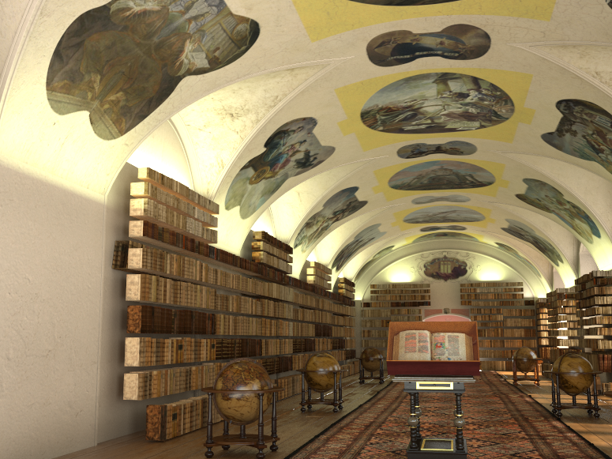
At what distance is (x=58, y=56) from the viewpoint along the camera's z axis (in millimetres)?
9473

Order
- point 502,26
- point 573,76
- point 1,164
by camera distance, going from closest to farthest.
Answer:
point 1,164
point 502,26
point 573,76

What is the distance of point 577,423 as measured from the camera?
14.5 metres

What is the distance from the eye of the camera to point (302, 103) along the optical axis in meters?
15.7

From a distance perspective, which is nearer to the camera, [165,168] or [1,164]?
[1,164]

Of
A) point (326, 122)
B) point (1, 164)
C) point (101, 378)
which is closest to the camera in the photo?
point (1, 164)

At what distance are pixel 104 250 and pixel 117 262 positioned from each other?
25.5 inches

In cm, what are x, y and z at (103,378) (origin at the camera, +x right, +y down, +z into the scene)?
(-348, 256, 1198)

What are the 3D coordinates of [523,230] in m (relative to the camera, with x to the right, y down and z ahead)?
(9.80, 0.04, 31.51)

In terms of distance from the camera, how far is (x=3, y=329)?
9.23 meters

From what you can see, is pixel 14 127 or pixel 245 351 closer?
pixel 14 127

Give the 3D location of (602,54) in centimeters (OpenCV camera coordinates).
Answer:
(558, -329, 1322)

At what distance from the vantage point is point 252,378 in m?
10.4

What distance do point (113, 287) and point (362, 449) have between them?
5175mm

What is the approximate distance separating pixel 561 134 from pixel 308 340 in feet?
40.3

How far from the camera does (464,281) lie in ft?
131

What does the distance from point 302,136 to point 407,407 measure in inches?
287

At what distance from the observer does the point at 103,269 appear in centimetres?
1196

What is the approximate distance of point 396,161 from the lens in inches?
890

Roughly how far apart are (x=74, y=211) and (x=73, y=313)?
5.26 ft

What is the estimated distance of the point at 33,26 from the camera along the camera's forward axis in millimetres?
8754

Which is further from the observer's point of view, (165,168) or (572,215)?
(572,215)

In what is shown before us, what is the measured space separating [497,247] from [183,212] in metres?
28.9
